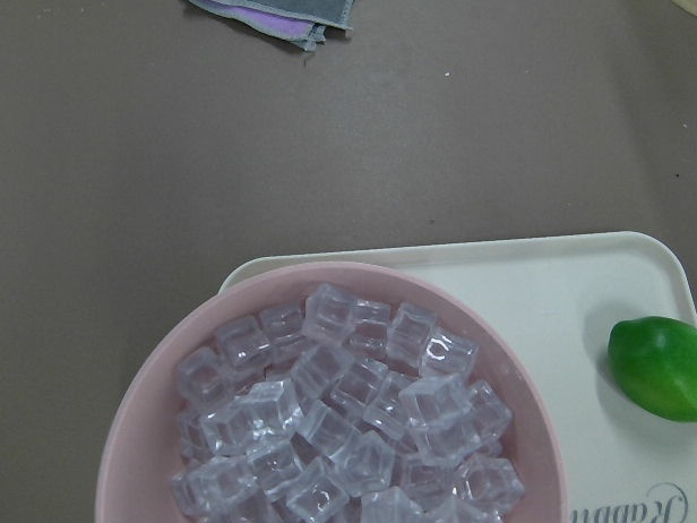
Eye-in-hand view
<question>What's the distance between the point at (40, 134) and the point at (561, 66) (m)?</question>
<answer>0.396 metres</answer>
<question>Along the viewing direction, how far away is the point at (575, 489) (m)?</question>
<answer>0.315 metres</answer>
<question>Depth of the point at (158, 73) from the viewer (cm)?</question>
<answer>39.7 centimetres</answer>
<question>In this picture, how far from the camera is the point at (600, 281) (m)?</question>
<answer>0.355 metres</answer>
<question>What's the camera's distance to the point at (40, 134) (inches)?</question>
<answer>14.9 inches</answer>
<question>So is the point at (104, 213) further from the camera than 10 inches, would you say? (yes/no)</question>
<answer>yes</answer>
